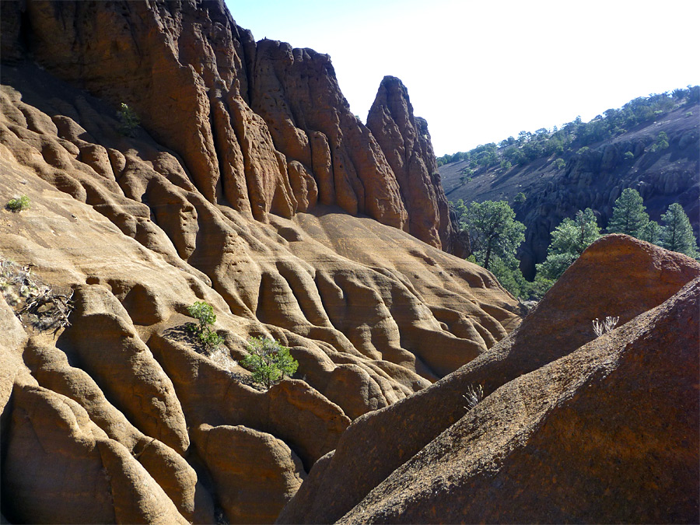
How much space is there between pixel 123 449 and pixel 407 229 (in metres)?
44.7

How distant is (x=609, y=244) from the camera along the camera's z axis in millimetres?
10945

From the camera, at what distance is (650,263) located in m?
10.3

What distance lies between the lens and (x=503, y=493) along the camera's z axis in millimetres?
5734

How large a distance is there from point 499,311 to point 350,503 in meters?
36.7

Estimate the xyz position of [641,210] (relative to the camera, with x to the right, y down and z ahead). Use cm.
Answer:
(3728, -667, 6394)

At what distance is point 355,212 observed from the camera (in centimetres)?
4997

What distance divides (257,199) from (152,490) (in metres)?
29.1

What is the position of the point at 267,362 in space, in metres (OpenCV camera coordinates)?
(-3.42, 4.15, 20.66)

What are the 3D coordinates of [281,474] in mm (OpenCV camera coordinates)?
(-2211, 6900, 16234)

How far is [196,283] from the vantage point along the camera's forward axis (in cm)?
2450

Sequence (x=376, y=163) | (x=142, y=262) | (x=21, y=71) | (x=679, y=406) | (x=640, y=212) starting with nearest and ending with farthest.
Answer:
1. (x=679, y=406)
2. (x=142, y=262)
3. (x=21, y=71)
4. (x=376, y=163)
5. (x=640, y=212)

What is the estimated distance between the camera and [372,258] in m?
42.4

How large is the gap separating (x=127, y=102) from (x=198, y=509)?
3348cm

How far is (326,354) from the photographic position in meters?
26.2

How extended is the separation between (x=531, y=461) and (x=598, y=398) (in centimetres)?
106

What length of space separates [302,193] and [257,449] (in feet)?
104

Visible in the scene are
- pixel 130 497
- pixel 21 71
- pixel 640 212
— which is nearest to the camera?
pixel 130 497

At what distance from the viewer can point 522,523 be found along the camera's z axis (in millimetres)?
5406

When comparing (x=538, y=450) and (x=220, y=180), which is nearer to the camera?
(x=538, y=450)

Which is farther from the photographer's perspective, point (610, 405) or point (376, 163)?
point (376, 163)

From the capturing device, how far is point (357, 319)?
34.8 meters

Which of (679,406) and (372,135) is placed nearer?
(679,406)
